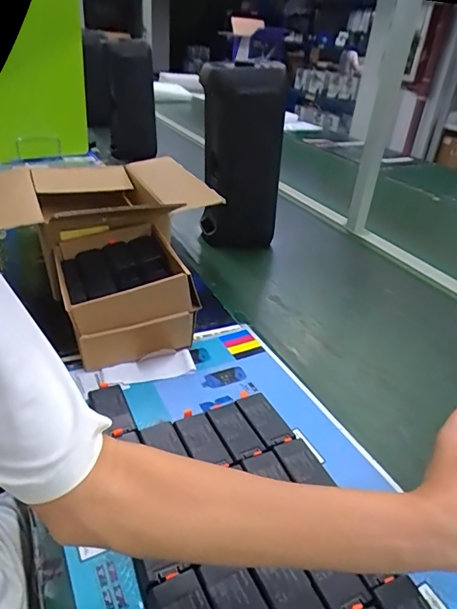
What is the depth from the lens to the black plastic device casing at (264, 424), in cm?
58.5
